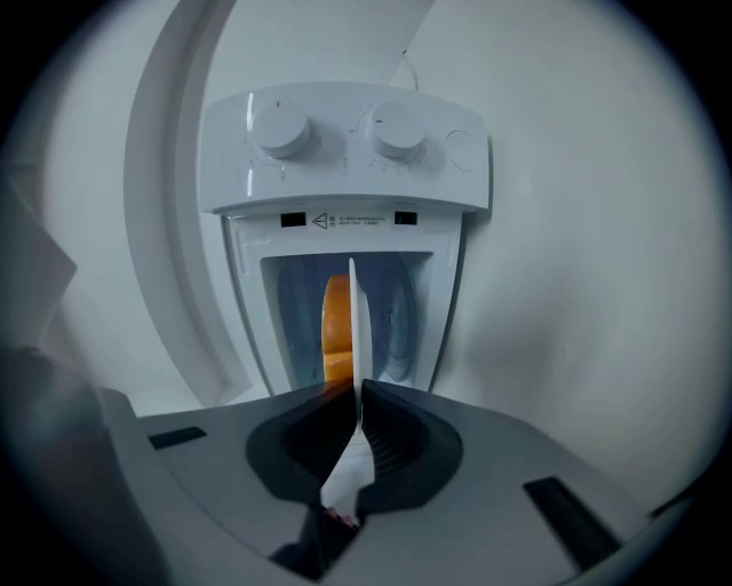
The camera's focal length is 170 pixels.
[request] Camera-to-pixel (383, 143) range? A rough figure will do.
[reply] about 9 cm
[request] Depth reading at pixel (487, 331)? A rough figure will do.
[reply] about 17 cm
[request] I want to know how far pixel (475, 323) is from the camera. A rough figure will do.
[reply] about 18 cm
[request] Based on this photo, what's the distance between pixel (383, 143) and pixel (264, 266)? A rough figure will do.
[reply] about 14 cm
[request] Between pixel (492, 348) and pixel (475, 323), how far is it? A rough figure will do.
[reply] about 4 cm
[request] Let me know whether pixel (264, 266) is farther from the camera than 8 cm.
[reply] yes
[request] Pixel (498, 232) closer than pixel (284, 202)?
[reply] no
